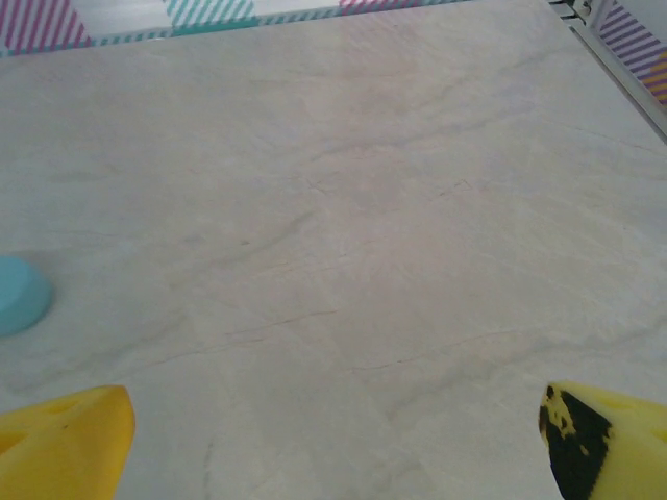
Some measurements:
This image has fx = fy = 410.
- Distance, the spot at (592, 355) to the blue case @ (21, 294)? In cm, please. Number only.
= 28.9
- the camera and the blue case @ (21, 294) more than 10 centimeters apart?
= yes
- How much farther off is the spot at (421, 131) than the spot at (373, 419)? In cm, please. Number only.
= 10.7
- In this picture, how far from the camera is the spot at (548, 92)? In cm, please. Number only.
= 30.8
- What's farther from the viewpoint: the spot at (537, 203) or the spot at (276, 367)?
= spot at (537, 203)
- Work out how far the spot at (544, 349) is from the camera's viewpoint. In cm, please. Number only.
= 19.8
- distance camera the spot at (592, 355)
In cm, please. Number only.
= 19.5
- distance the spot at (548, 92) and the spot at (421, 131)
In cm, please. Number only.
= 10.7
